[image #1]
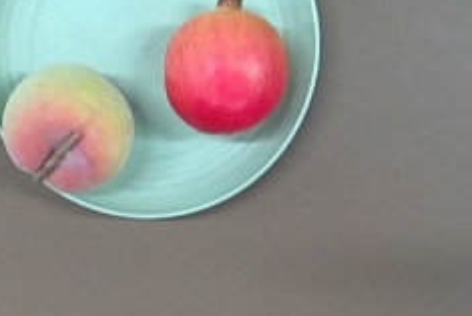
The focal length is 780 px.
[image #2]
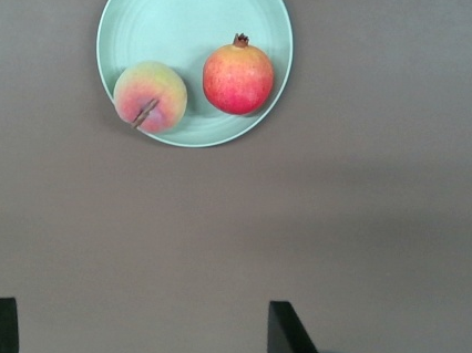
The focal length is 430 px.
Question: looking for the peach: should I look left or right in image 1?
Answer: left

